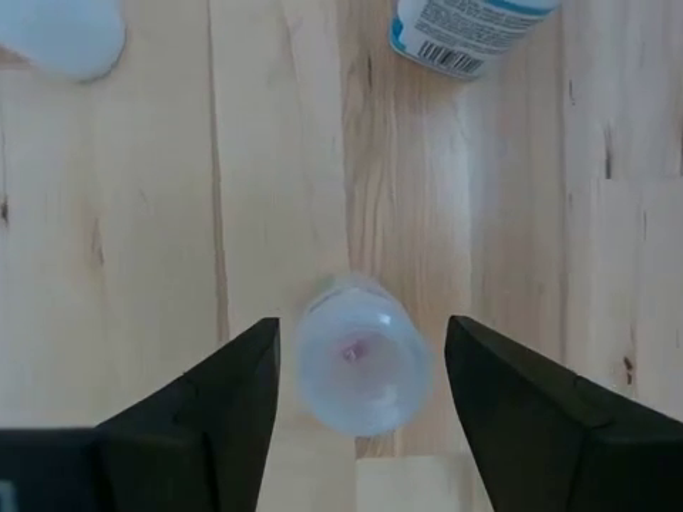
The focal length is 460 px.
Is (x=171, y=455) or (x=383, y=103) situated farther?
(x=383, y=103)

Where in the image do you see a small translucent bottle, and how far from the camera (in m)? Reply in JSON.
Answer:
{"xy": [357, 360], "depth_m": 0.107}

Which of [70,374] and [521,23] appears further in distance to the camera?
[70,374]

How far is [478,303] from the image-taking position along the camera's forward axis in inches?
6.56

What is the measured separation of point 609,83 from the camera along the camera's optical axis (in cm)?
16.3

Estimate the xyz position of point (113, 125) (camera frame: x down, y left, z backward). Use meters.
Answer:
(-0.045, 0.078, -0.153)

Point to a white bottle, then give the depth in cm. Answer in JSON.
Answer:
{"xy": [33, 33], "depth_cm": 11.5}

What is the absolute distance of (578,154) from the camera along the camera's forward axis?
16.4 cm

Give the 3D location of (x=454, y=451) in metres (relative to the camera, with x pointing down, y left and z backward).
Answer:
(0.072, -0.041, -0.171)

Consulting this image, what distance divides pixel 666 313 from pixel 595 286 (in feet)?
0.094

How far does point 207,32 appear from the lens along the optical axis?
0.153 meters

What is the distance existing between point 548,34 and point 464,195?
6.1 centimetres

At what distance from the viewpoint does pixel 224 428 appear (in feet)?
0.205

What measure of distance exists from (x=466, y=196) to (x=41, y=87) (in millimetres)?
150

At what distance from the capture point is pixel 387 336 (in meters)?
0.106

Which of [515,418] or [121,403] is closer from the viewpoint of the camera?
[515,418]

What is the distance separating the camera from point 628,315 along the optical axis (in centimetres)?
17.0

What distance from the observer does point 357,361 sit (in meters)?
0.107

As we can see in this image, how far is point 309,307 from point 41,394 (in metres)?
0.102
